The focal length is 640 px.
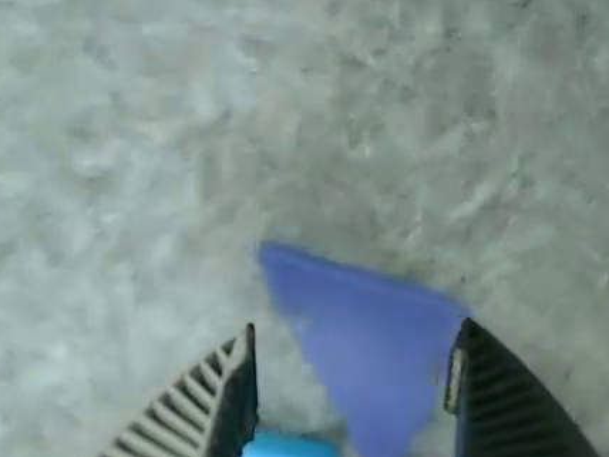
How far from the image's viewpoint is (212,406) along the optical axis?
0.322ft

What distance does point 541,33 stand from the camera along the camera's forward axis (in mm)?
117

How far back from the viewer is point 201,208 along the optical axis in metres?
0.123

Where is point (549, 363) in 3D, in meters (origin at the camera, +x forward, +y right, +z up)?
(0.133, 0.052, -0.029)

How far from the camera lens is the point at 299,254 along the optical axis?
0.126 meters

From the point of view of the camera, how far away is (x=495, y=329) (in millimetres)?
131

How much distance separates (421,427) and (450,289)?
0.032 m

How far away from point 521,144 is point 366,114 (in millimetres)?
30

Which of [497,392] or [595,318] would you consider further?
[595,318]

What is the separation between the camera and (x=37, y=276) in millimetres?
126

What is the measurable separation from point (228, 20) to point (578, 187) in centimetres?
7.2

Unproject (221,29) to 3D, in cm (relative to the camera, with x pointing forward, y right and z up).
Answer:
(11.6, -1.4, 3.5)

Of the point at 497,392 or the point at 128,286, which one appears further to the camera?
the point at 128,286

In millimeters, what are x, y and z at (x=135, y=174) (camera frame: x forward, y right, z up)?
(122, -31, 10)

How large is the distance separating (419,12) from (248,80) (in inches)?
1.27

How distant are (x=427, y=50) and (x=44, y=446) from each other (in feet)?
0.366

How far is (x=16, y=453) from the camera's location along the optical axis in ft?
0.448

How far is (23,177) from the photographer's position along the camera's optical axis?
121 mm

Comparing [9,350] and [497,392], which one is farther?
[9,350]

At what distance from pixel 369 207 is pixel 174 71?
0.141 ft

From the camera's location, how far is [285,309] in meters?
0.129
